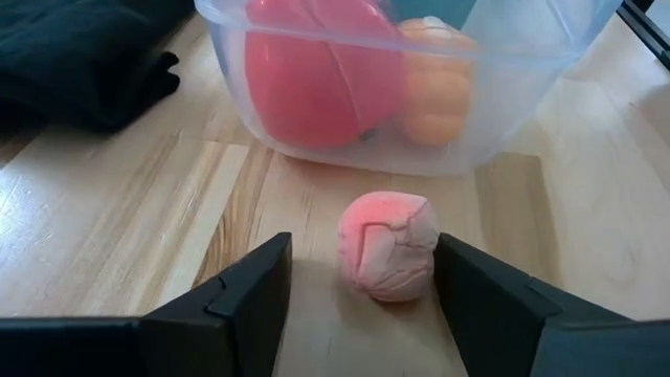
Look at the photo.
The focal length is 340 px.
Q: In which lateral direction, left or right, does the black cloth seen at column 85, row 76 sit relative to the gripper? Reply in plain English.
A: To line up with the black cloth seen at column 85, row 76, the gripper must shift left.
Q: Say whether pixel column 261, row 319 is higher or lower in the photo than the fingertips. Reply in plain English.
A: In the photo, pixel column 261, row 319 appears lower than the fingertips.
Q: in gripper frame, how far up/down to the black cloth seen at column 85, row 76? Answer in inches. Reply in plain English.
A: In the gripper's frame, the vertical correction needed to align with the black cloth seen at column 85, row 76 is 2.1 inches up.
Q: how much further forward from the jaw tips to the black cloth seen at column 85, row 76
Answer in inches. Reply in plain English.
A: The fingertips would draw even with the black cloth seen at column 85, row 76 after a forward move of 1.5 inches.
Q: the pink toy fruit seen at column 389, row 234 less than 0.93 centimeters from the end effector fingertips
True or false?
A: False.
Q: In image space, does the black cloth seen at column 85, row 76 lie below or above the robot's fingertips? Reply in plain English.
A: In the shot, the black cloth seen at column 85, row 76 is above the robot's fingertips.
